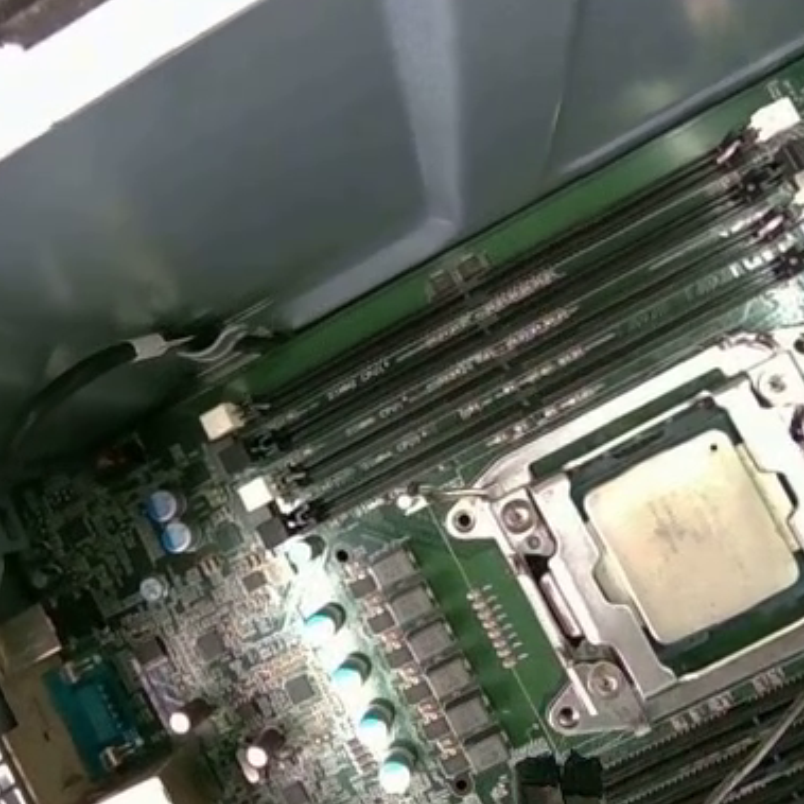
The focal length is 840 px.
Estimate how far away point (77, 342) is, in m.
0.165
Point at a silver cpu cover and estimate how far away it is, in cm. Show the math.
Pixel: (701, 501)
Edges: (619, 395), (763, 670)
Span in the image = sqrt((763 - 619)^2 + (670 - 395)^2) = 310 px
Actual span: about 7.6 cm
Depth = focal length * actual span / span in the image = 840 * 7.6 / 310 = 20.6 cm
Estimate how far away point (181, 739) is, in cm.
22.0
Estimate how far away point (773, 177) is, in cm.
19.5
